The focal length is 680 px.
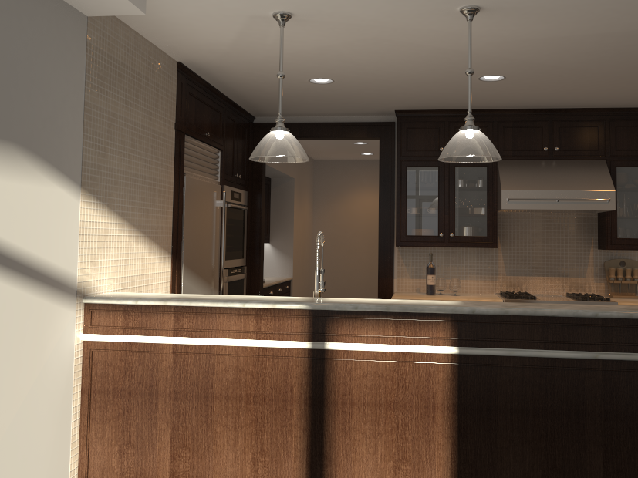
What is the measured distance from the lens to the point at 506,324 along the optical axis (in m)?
3.14

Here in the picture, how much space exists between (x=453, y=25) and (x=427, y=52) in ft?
1.77

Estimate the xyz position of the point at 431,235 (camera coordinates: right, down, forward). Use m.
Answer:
(1.02, -0.03, 6.16)

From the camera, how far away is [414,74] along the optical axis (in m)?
4.83

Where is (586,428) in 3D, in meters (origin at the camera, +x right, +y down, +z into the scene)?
(1.20, 0.84, 3.09)

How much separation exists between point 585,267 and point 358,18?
3731mm

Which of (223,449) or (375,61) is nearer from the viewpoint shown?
(223,449)

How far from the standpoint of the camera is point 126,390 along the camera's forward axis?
11.2 ft

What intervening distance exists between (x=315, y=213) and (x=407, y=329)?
705cm

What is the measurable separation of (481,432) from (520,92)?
3122 mm

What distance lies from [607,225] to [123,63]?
4295 mm

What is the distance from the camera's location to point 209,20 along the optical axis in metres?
3.70

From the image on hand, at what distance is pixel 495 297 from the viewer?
592cm

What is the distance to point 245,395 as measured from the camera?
332 centimetres

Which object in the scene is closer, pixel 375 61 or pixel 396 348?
pixel 396 348

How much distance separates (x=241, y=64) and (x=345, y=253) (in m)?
5.74

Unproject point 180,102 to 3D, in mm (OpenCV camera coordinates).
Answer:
(-954, -936, 4648)

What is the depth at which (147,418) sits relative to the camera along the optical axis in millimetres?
3393

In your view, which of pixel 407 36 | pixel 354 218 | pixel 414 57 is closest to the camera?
pixel 407 36

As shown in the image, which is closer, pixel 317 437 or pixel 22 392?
pixel 22 392

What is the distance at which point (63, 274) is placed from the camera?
3231 millimetres

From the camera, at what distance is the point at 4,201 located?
275 centimetres

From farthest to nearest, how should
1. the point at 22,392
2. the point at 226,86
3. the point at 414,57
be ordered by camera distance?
the point at 226,86 > the point at 414,57 > the point at 22,392
